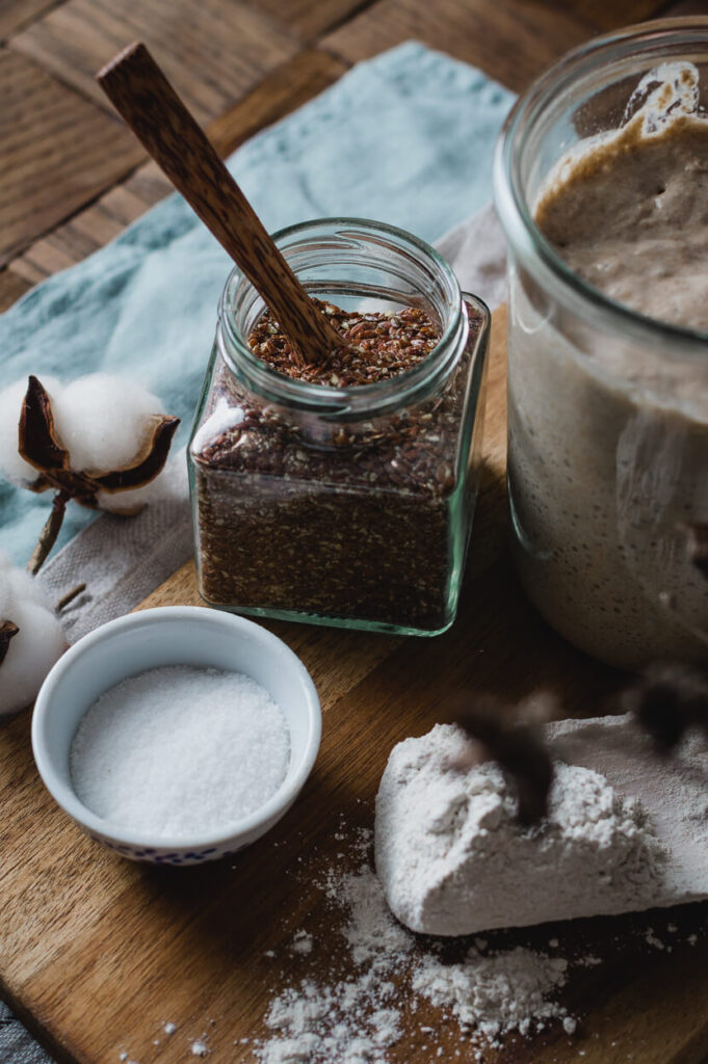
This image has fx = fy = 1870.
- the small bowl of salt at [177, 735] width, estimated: 2.8 inches
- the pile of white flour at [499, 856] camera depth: 17.1 inches
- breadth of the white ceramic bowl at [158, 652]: 2.8 inches
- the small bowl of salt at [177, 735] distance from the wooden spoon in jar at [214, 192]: 5.2 inches
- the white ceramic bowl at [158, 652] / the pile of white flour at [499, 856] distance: 4.2 inches
